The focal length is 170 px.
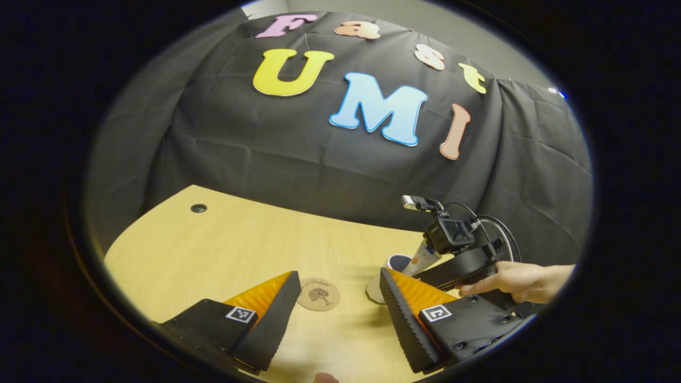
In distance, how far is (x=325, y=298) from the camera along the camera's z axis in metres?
0.286

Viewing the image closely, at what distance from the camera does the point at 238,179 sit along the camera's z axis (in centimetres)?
70.8

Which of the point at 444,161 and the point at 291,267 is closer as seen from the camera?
the point at 291,267

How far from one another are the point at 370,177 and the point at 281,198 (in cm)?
43.8

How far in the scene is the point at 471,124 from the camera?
0.708 m

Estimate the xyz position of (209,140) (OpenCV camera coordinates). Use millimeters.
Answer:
(-651, -327, 609)

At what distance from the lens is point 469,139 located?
2.442 feet

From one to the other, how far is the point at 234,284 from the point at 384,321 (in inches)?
12.07

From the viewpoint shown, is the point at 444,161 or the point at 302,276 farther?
the point at 444,161

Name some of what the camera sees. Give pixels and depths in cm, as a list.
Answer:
- wooden desk (223, 244): 32.7 cm

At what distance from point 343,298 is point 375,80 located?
3.119ft

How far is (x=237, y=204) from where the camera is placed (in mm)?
536

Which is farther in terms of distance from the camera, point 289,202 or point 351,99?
point 289,202

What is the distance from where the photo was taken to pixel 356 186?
80.3 centimetres

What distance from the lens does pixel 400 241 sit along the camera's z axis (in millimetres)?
628

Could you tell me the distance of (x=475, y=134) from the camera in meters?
0.734

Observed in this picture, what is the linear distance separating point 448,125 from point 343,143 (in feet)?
1.988

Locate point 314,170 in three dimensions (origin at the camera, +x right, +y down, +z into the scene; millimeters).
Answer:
(-118, -143, 752)
